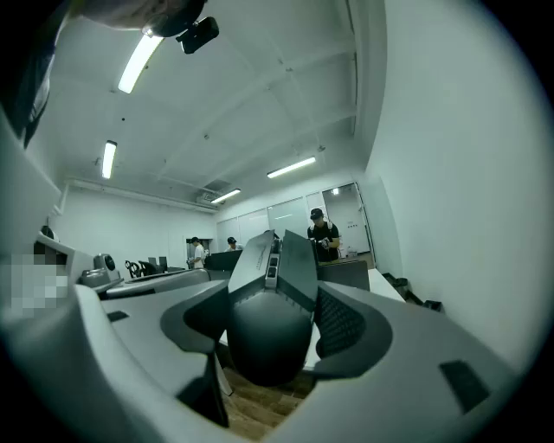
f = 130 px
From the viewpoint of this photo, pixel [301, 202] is 3.37 m away.
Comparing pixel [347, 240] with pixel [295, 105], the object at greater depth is pixel [347, 240].
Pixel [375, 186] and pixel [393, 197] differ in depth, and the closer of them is pixel [393, 197].
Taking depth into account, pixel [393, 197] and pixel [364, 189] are 1.18 m apart.
